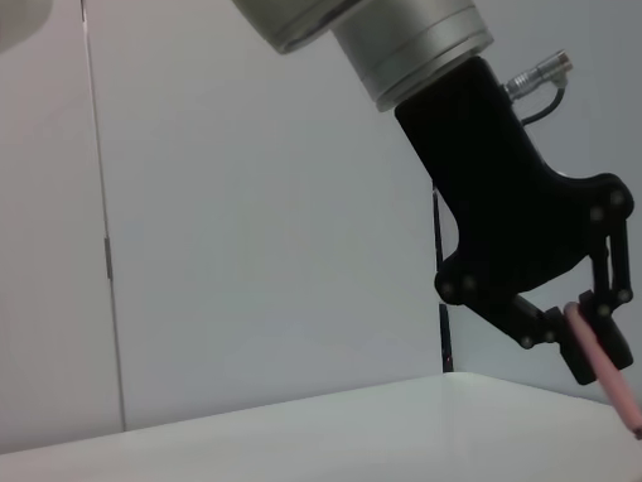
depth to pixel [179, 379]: 86.4 centimetres
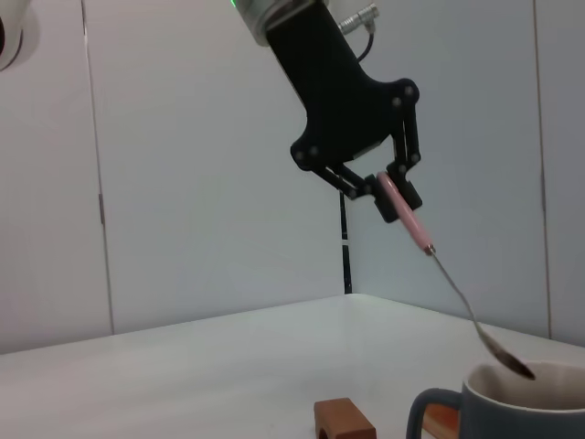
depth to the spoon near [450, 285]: 80.1 centimetres
